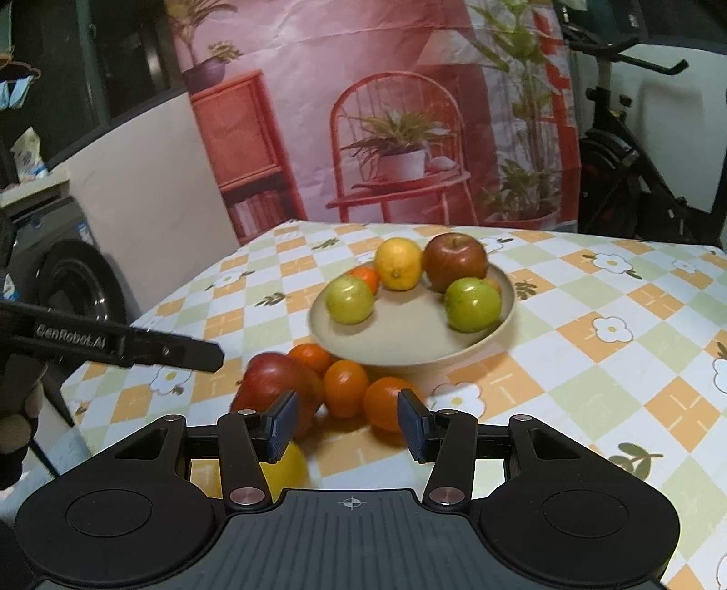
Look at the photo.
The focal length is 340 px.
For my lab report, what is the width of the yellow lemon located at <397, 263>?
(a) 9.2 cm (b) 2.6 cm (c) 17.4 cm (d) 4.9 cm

d

